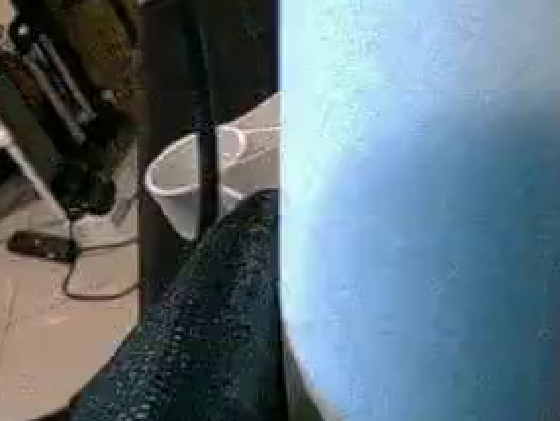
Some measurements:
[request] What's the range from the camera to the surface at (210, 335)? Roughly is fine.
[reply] About 0.07 m.
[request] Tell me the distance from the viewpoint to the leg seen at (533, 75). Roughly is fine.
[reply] About 0.05 m.
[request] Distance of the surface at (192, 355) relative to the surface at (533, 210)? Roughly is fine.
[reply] About 0.03 m.
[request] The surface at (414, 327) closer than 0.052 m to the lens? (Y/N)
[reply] N.
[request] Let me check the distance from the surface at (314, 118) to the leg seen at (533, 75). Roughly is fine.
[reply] About 0.02 m.
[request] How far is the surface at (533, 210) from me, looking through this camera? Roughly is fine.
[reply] About 0.06 m.
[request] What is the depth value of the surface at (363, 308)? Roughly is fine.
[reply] About 0.07 m.
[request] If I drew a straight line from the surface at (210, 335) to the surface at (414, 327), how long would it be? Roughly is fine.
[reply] About 0.02 m.
